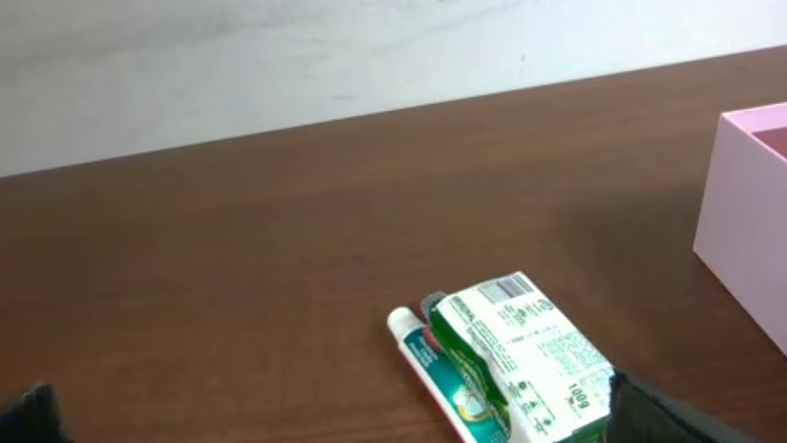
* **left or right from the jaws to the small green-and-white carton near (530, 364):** right
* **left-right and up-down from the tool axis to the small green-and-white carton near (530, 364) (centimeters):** right 8.3; down 9.4
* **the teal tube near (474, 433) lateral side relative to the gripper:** right
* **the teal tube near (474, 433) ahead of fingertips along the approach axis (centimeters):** 11.5
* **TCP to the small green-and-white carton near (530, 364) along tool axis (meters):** 0.119
